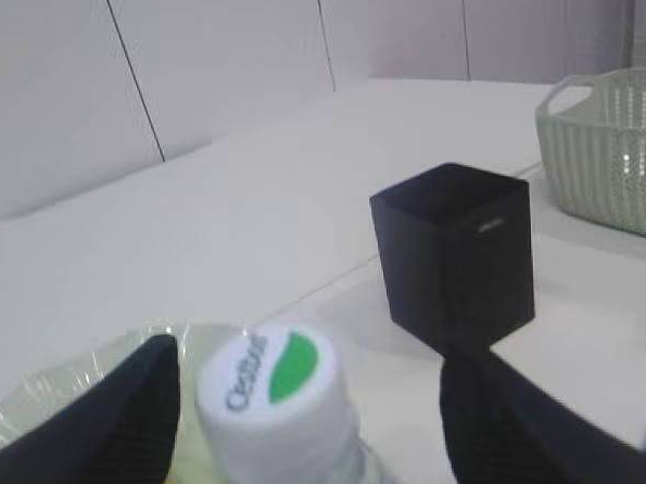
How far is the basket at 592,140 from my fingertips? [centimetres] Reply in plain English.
About 38.9 centimeters straight-line.
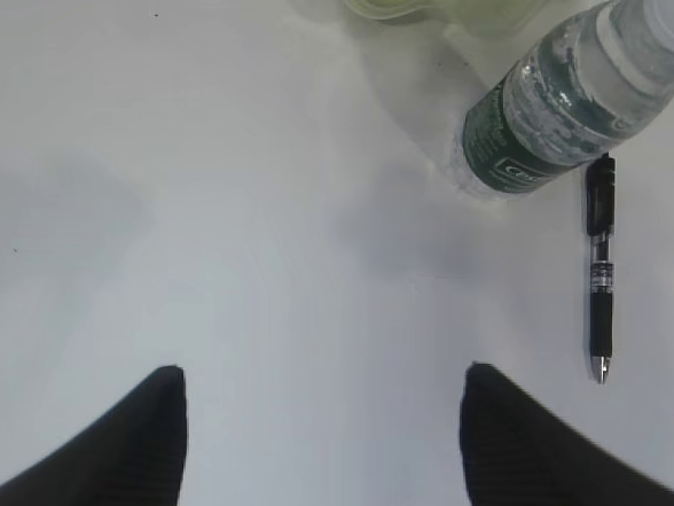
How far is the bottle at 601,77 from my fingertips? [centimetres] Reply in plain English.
About 18.2 centimeters straight-line.
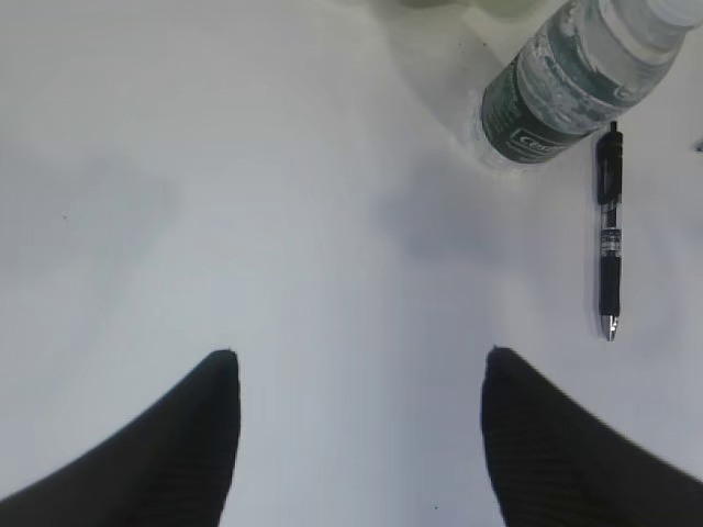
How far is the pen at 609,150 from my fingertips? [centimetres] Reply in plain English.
About 31.2 centimeters straight-line.
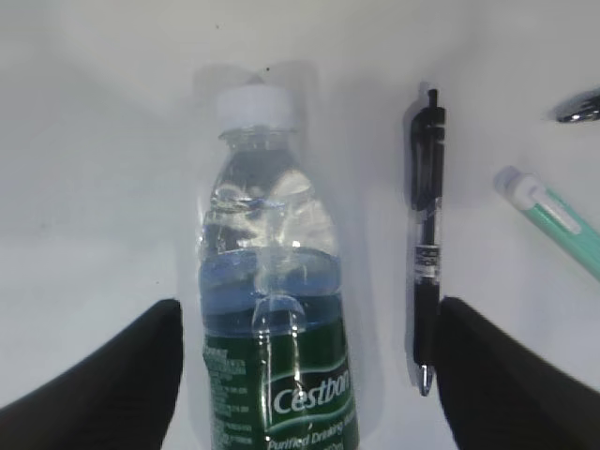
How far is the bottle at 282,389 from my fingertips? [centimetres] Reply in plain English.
About 5.7 centimeters straight-line.
